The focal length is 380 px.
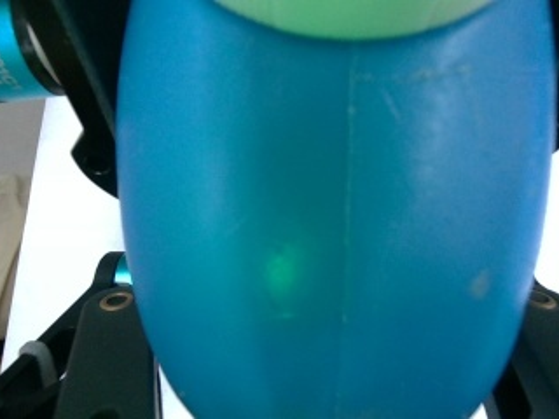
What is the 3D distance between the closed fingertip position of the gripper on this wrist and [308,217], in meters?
0.078

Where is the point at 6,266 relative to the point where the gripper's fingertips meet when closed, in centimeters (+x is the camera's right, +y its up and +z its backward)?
(-26.0, -4.7, -23.0)

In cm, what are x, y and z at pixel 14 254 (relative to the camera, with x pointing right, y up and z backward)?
(-24.9, -4.2, -34.4)

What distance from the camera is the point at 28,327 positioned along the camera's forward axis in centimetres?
21.1

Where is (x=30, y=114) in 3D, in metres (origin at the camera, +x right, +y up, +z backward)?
(-0.668, 0.256, -0.981)

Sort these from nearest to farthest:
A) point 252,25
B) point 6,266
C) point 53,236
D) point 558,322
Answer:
point 252,25
point 558,322
point 53,236
point 6,266

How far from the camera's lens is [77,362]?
1.84 inches

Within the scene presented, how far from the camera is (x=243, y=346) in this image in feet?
0.129

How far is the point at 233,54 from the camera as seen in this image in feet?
0.109

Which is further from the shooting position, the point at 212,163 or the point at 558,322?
the point at 558,322

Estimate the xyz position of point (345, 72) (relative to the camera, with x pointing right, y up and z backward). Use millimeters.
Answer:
(6, 12, -33)

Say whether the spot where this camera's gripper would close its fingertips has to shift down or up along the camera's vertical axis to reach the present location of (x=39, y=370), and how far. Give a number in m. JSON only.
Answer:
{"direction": "down", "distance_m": 0.018}

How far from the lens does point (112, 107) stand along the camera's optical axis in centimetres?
5.0

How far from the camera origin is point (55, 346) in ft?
0.196

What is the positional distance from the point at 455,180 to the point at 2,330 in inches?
18.77

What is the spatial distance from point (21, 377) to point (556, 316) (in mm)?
77

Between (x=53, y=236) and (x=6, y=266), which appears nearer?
(x=53, y=236)

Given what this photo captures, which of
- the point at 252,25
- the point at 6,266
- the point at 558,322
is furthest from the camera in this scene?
the point at 6,266

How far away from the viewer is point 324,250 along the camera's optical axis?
36mm

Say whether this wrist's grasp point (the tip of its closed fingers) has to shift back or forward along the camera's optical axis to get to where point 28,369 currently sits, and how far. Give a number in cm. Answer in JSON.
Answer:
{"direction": "back", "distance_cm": 6.0}

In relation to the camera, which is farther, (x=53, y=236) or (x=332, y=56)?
(x=53, y=236)

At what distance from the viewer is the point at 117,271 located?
0.081 meters

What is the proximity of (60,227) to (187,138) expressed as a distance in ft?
0.776

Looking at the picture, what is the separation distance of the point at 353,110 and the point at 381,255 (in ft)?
0.045

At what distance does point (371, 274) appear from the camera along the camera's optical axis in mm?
37
